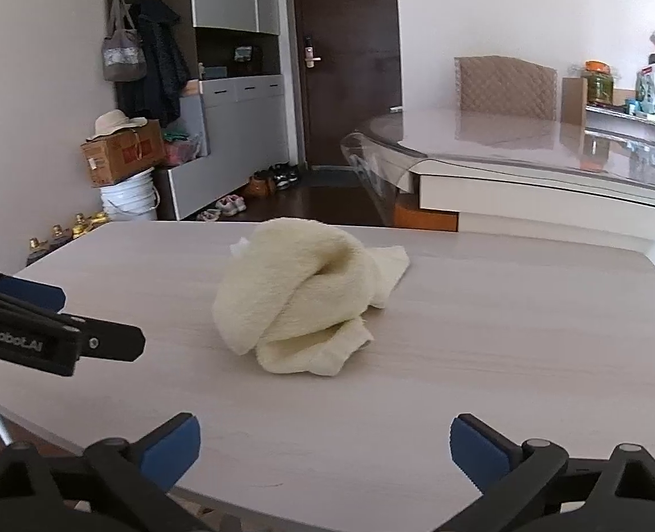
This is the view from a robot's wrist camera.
(1) So how far away from us is the towel located at [305, 305] in this picture? Report lengths in cm. Round it. Digits only.
Solution: 25
(2) Work out how far point [637, 137] is from the camera's viewpoint. Report lengths in cm. Round it. Digits only.
Solution: 140
(3) distance camera point [389, 277]
Report lengths in cm. Round it. Digits only.
Solution: 36
(4) Would you say point [281, 508] is behind point [258, 104], depth-wise, from the camera's view? (yes/no)
Solution: No
(5) How far into the scene is point [287, 332], counting from the camera? Report lengths in cm. Round it. Digits only.
Solution: 25
